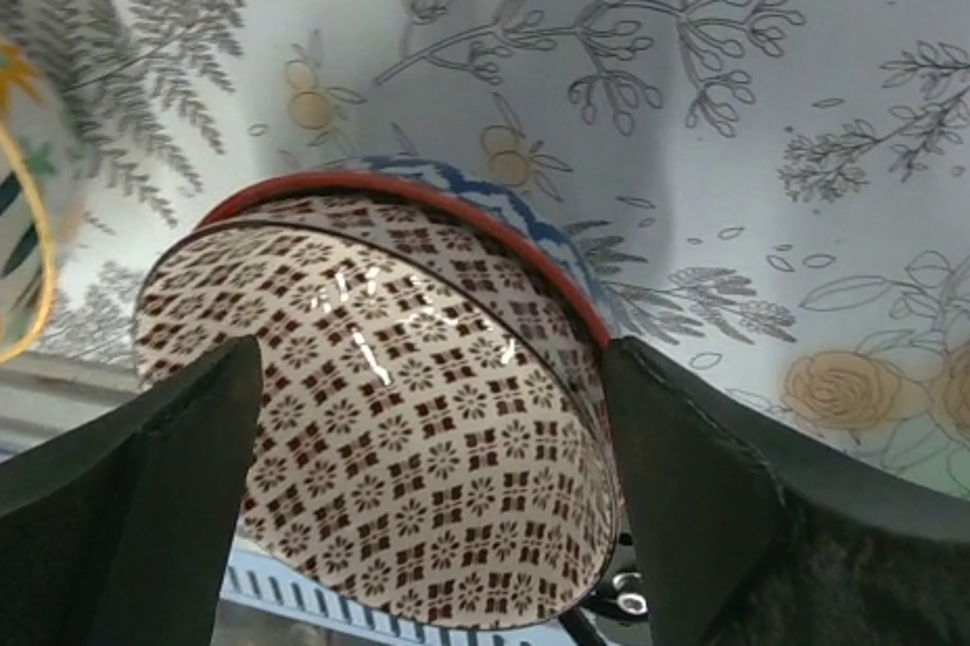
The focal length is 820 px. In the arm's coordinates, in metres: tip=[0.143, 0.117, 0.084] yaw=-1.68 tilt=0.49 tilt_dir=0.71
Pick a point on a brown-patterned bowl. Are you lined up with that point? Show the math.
Brown-patterned bowl: at (431, 477)
Going straight down, the gripper lands at: (544, 167)
Offset right in the picture ≈ -0.016 m
Offset up in the picture ≈ -0.079 m
Picture right, in the arm's axes = (cos(yaw), sin(yaw)) = (cos(-1.68), sin(-1.68)) = (-0.109, -0.994)
Picture up, in the arm's axes = (-sin(yaw), cos(yaw)) = (0.994, -0.109)
Move = offset right × picture right + offset up × picture up = -0.016 × (-0.109, -0.994) + (-0.079) × (0.994, -0.109) = (-0.077, 0.025) m
New position = tip + move = (0.143, 0.117) + (-0.077, 0.025) = (0.066, 0.142) m
Length of the move = √((-0.077)² + 0.025²) = 0.081 m
Lined up (within 0.02 m)? 0.081 ≥ 0.02, so no
